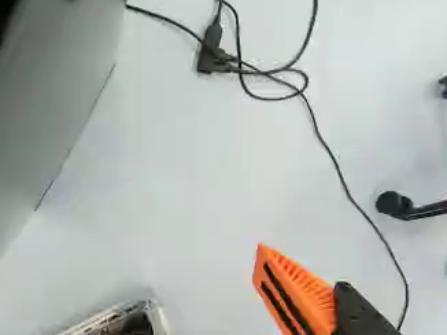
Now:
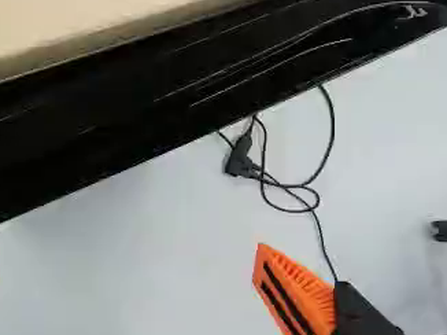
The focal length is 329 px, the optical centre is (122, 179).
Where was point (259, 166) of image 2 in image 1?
[235, 57]
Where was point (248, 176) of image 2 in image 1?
[224, 70]
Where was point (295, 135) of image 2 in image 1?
[271, 12]
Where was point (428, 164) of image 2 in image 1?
[431, 13]
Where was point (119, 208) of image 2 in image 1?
[93, 133]
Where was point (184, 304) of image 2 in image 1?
[178, 214]
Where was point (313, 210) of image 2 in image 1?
[302, 93]
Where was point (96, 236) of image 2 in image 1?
[76, 167]
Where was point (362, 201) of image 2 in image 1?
[356, 71]
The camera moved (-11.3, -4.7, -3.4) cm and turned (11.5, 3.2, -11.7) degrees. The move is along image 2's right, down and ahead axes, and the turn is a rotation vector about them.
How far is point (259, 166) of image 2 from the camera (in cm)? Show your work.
Same point in image 1: (235, 57)
Lens distortion: small
With the camera's turn undone = (235, 57) rotated by (-11.5, -3.2, 11.7) degrees = (225, 150)
Disparity in x = 225 - 259 = -34 px
Pixels from centre = 225 - 122 = 103 px
Depth = (focal length · move right - pixels from centre · move ahead) / disparity = (329 · (-11.3) - 103 · (-3.4)) / (-34) = (-3717.7 - (-350.2)) / (-34) = -3367.5 / (-34) = 99.0 cm
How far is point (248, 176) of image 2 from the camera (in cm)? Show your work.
Same point in image 1: (224, 70)
Lens distortion: small
With the camera's turn undone = (224, 70) rotated by (-11.5, -3.2, 11.7) degrees = (213, 160)
Disparity in x = 213 - 248 = -35 px
Pixels from centre = 213 - 122 = 91 px
Depth = (focal length · move right - pixels from centre · move ahead) / disparity = (329 · (-11.3) - 91 · (-3.4)) / (-35) = (-3717.7 - (-309.4)) / (-35) = -3408.3 / (-35) = 97.4 cm
